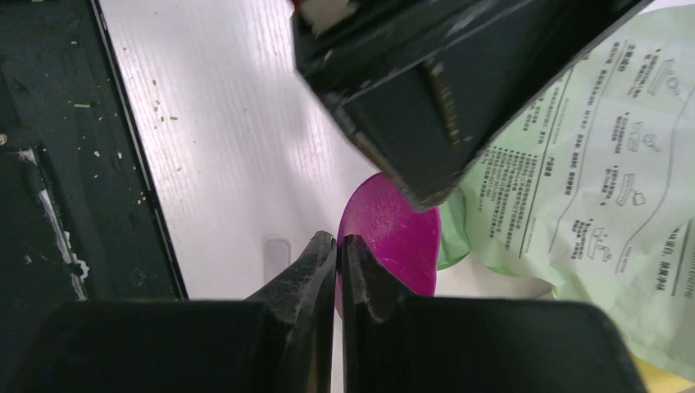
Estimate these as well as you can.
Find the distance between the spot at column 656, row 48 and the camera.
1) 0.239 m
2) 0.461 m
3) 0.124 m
1)
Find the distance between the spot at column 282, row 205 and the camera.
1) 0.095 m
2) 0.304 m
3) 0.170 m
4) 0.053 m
2)
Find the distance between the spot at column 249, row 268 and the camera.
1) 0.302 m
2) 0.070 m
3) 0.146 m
1)
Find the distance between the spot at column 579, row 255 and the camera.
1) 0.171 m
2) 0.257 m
2)
